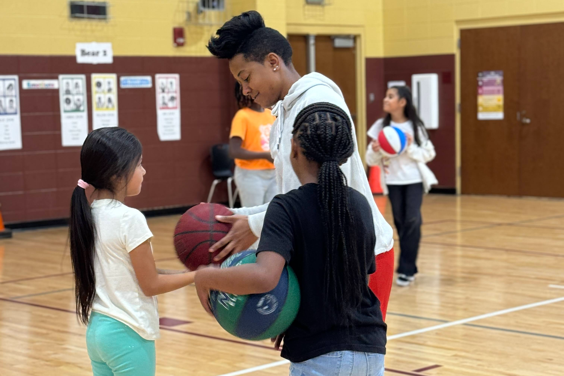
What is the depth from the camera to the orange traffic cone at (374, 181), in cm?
1009.4
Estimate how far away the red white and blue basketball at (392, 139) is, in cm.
557.4
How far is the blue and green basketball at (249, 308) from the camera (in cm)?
181.2
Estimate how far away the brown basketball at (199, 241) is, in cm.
218.4
